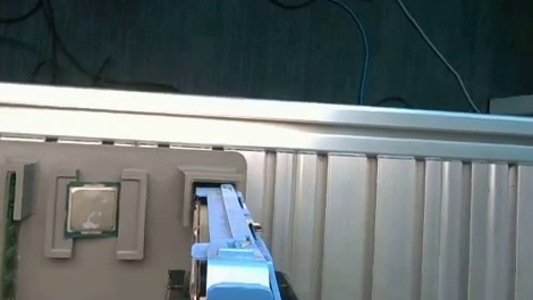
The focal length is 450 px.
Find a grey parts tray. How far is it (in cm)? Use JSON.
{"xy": [60, 234], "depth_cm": 30.0}
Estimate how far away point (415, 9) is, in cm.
123.9
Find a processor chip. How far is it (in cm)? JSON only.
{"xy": [92, 201], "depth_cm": 30.4}
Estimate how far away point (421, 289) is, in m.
0.342
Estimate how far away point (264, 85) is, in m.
1.187
